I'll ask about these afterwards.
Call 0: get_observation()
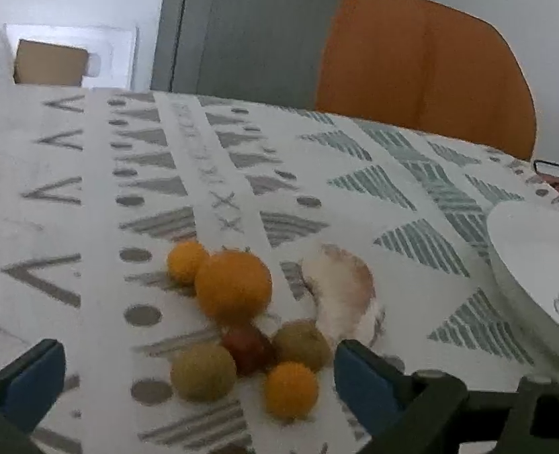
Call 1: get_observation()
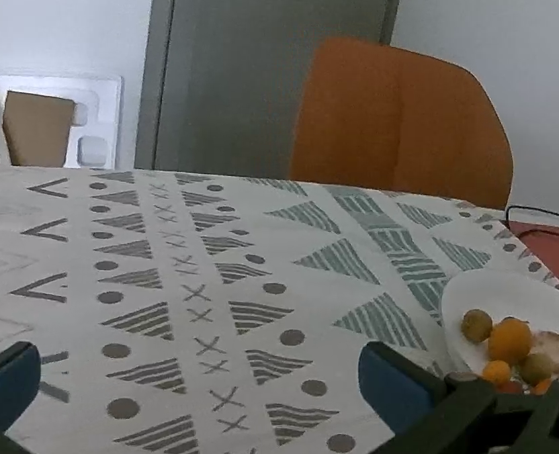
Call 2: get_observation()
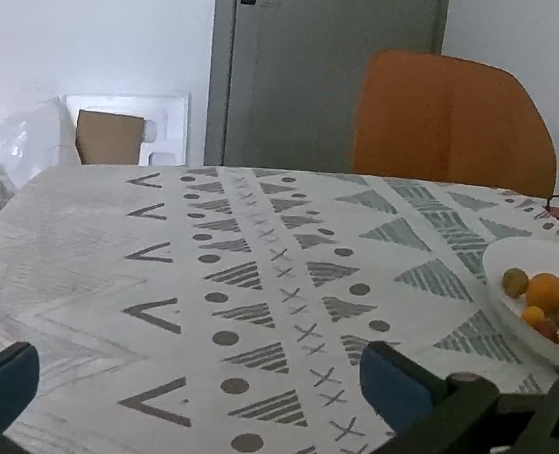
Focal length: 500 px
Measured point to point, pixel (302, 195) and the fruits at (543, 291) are 0.299 meters apart.
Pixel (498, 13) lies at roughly 1.439 meters from the camera.
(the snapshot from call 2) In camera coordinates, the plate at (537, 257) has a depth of 0.480 meters.
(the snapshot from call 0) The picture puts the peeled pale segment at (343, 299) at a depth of 0.274 meters.
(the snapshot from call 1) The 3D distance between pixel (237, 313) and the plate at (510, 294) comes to 0.258 meters.
